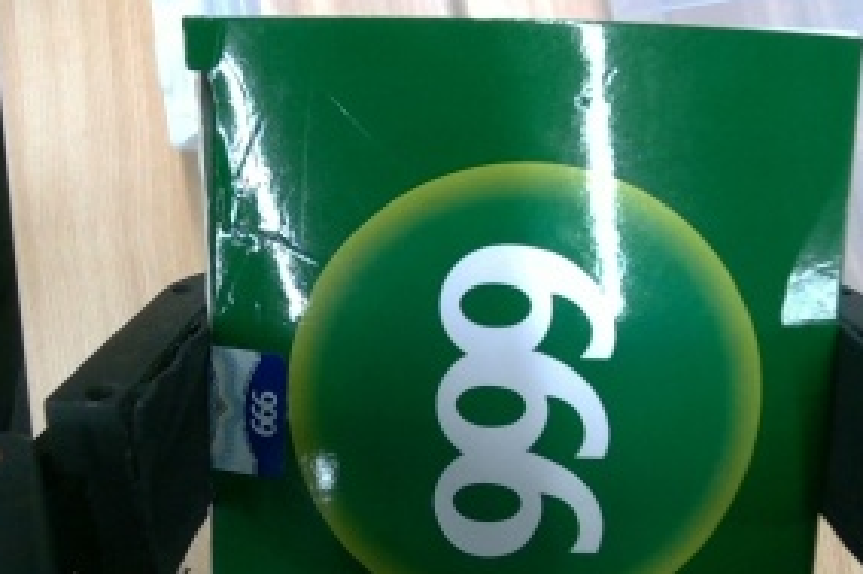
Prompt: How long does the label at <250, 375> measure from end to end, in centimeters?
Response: Roughly 1.5 cm at its longest.

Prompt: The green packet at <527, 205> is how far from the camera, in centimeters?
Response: The depth is 7.5 cm.

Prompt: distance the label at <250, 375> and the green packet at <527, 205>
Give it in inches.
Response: Close to 1.5 in.

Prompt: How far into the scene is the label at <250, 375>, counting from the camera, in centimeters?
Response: It's about 7.9 cm away.

